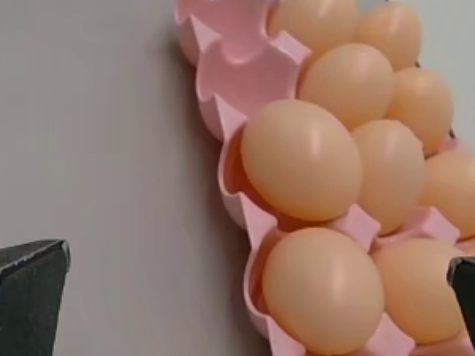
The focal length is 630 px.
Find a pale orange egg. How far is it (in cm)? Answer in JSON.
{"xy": [298, 151], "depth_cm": 21.8}
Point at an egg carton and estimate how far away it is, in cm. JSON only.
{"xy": [249, 70], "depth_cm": 26.4}
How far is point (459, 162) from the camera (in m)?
0.270
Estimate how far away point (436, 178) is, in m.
0.265
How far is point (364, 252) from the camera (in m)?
0.212
